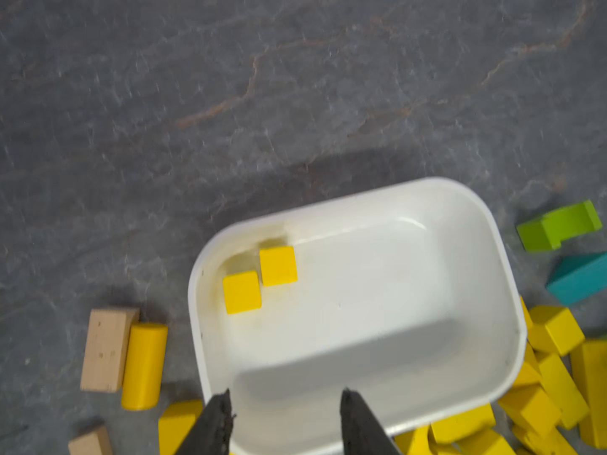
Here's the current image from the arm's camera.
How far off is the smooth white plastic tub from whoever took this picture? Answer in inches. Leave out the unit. 10.9
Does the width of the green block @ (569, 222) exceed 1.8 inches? No
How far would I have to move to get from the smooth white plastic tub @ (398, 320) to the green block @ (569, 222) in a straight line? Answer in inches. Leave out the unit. 7.7
